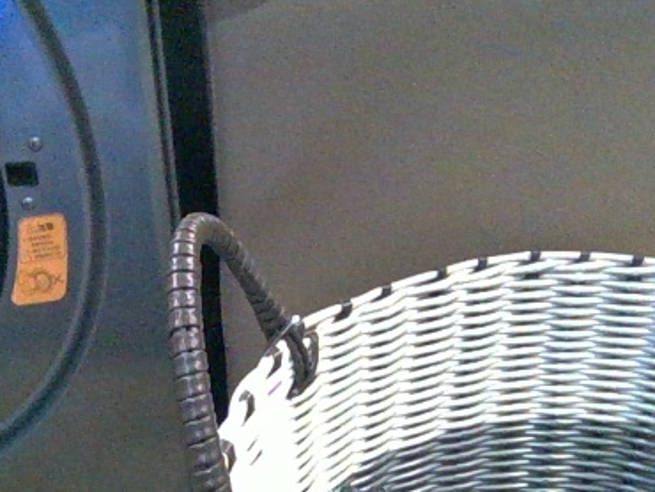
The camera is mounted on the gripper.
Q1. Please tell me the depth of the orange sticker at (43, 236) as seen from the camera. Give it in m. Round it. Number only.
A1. 0.47

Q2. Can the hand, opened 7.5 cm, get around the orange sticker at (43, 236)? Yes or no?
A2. yes

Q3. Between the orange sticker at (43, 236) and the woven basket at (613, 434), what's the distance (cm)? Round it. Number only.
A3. 42

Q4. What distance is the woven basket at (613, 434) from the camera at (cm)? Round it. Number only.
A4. 51

